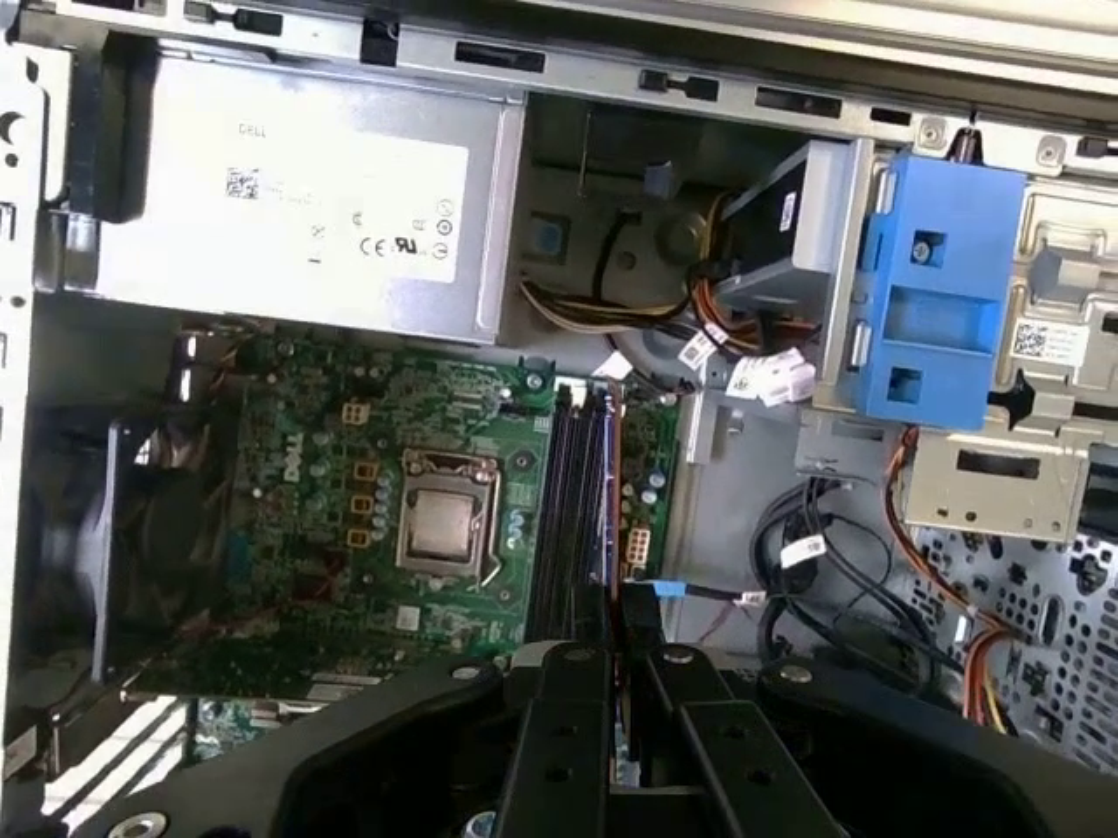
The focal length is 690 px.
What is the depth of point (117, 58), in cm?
20.7
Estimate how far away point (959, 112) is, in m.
0.212
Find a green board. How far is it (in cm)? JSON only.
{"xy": [374, 449], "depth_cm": 37.0}
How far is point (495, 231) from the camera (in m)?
0.221
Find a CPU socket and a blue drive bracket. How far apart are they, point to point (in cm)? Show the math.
CPU socket: pixel (451, 489), depth ≈ 36.9 cm
Blue drive bracket: pixel (937, 252), depth ≈ 21.8 cm
Offset across the image ≈ 19.9 cm
Depth offset = 36.9 − 21.8 = 15.1 cm
Straight-line distance = √(offset across the image² + depth offset²) = √(19.9² + 15.1²) = 25.0 cm
